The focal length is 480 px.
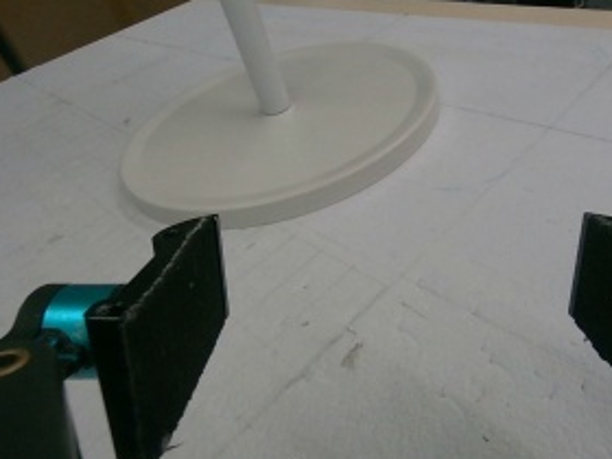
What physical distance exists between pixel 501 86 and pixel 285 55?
0.177 metres

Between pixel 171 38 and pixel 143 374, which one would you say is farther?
pixel 171 38

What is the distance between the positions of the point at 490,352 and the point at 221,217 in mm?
142

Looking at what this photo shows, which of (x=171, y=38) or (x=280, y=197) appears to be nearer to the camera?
(x=280, y=197)

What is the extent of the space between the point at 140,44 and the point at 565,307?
0.555m

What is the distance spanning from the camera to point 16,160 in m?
0.389

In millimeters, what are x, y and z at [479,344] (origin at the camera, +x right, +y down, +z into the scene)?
(58, 39, 155)

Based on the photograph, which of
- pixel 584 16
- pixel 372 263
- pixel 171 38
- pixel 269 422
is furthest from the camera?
pixel 171 38

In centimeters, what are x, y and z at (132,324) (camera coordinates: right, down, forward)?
(-2.4, 1.4, 7.0)

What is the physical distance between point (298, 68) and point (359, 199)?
0.539 feet

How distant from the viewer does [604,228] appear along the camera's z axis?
85 mm

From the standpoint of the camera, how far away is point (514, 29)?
338 mm

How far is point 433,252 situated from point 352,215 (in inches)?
1.86

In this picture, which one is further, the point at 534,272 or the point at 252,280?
the point at 252,280

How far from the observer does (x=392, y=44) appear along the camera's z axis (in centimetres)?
37.6

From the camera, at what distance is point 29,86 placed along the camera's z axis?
54.8cm

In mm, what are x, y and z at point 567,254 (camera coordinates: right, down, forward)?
(99, 10, 172)

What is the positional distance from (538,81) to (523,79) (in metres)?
0.010

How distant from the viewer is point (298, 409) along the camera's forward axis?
15.7cm

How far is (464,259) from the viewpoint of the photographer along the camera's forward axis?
185mm

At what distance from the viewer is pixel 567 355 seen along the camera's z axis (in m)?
0.143

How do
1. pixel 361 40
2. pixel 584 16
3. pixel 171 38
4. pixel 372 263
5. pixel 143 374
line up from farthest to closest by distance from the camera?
pixel 171 38, pixel 361 40, pixel 584 16, pixel 372 263, pixel 143 374

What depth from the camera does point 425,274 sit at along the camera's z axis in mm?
185
